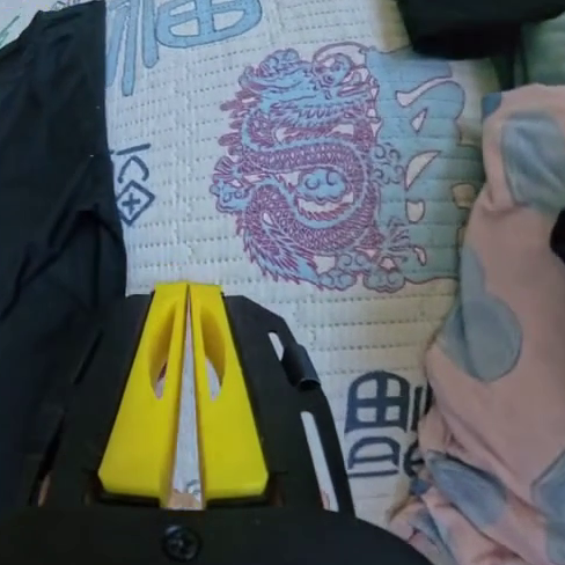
> camera to the spot at pixel column 394, row 291 distance pls
a. 7 in
b. 12 in
a
> What is the distance between the camera and the spot at pixel column 195, row 116?
a. 11 in
b. 8 in
c. 17 in
b
> Please compute the straight-line distance between the spot at pixel column 433, row 504 and the spot at pixel column 372, row 65.
a. 21 in
b. 10 in
b
